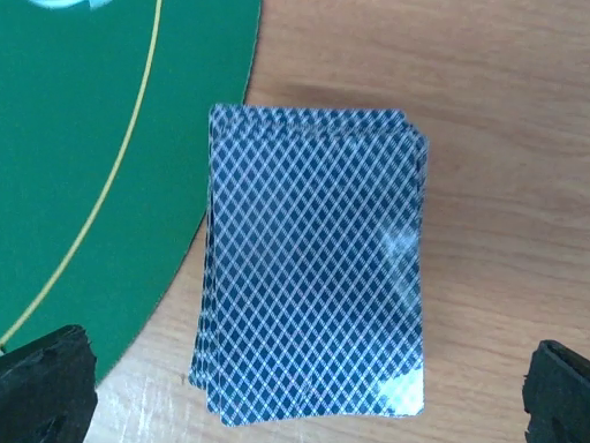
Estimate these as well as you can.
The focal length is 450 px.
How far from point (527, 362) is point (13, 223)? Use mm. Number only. 191
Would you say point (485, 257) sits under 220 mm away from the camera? yep
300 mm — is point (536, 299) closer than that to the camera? yep
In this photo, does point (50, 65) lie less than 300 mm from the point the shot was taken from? yep
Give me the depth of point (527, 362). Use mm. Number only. 159
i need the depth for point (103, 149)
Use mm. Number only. 162
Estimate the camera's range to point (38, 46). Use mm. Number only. 162
